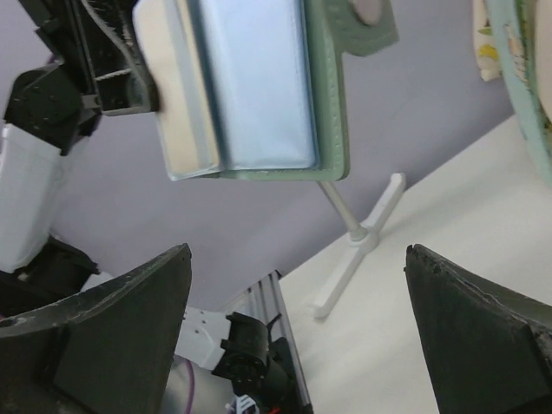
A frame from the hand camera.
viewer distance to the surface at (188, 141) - 18.8 cm
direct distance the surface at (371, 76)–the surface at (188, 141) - 62.3 cm
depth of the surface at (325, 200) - 81.7 cm
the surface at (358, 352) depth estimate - 55.4 cm
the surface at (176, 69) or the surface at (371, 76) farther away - The surface at (371, 76)
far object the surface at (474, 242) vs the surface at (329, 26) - The surface at (474, 242)
